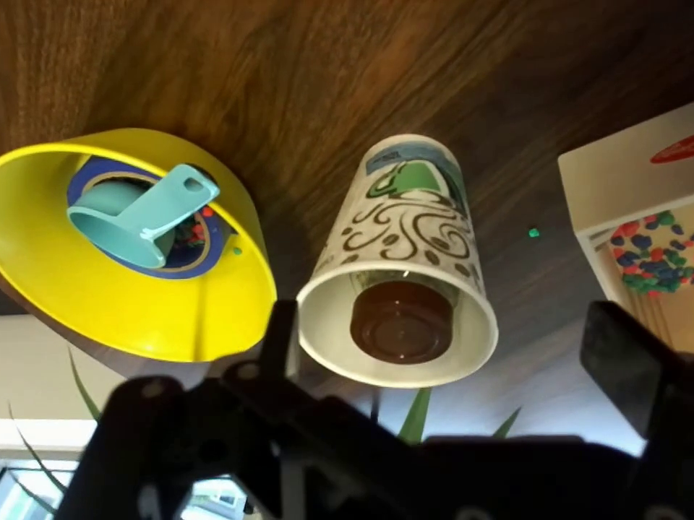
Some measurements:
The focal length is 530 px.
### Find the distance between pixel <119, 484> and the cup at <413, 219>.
Approximately 16.6 cm.

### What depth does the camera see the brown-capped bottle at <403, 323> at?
The camera is 22.0 cm from the brown-capped bottle at <403, 323>.

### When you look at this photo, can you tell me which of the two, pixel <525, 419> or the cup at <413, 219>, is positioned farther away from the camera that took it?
Pixel <525, 419>, I'd say.

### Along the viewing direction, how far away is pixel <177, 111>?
Approximately 30.0 cm.

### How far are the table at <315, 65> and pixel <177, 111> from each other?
8.8 cm or so.

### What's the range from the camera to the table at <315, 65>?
Estimated at 26.8 cm.

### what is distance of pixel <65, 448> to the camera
Pixel <65, 448> sits about 123.1 cm away.

